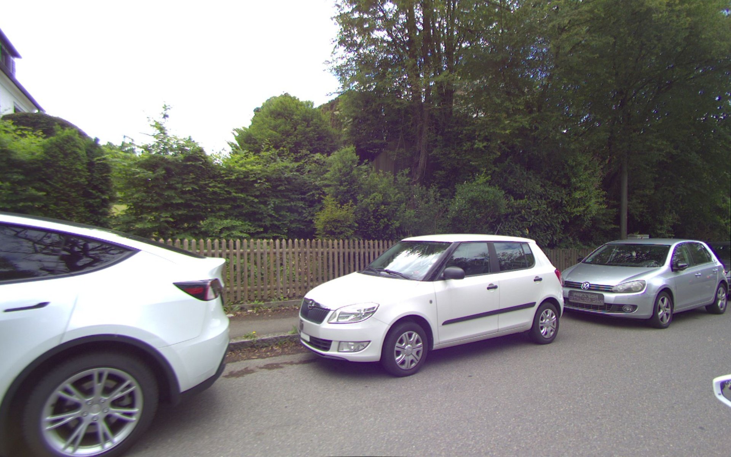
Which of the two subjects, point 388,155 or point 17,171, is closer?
point 17,171

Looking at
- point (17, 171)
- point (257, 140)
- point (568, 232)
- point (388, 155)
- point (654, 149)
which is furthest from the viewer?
point (654, 149)

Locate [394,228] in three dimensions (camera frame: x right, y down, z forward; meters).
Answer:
(0.58, -0.06, 8.31)

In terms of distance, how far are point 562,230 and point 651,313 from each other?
539 cm

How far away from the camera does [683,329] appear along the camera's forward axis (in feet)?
19.7

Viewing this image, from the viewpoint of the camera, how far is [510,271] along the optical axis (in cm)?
496

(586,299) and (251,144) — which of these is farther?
(251,144)

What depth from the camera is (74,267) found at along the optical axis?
2517mm

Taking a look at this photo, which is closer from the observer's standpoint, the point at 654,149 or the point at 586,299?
the point at 586,299

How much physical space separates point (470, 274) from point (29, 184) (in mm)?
7039

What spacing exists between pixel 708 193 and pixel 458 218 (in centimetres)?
1445

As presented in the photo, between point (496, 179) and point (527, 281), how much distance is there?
18.3 feet

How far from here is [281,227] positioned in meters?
8.19

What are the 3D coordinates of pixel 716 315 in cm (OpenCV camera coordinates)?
(666, 154, 717)

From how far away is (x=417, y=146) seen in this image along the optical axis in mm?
9817

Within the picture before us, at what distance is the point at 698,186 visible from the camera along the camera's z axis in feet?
49.3

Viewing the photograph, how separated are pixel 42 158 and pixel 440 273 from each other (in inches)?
257

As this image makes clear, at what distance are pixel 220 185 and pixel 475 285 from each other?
551 cm

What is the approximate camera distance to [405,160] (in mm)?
10358

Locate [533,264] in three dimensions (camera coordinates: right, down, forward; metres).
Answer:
(2.34, 0.45, 5.31)

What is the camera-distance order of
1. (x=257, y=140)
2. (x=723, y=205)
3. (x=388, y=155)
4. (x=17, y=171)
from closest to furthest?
(x=17, y=171)
(x=257, y=140)
(x=388, y=155)
(x=723, y=205)

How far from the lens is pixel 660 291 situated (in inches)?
250

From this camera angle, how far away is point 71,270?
2.45 m
